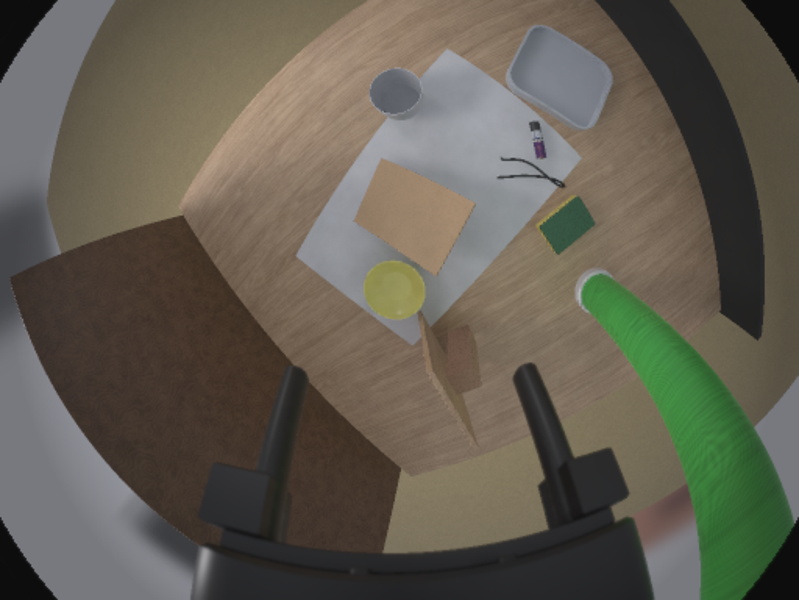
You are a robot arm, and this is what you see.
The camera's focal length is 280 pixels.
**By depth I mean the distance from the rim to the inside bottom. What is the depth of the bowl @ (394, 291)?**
about 0.025m

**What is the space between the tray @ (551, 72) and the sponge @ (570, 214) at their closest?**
about 0.121m

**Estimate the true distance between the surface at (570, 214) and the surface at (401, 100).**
about 0.344m

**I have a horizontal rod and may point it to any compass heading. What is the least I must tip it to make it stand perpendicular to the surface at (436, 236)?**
about 65 degrees

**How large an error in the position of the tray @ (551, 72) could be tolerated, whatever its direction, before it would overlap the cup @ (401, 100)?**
about 0.147m

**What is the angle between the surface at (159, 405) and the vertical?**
about 0 degrees

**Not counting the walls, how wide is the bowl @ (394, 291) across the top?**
about 0.109m

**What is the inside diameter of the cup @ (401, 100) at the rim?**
about 0.077m

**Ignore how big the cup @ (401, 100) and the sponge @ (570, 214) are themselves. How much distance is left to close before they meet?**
about 0.274m

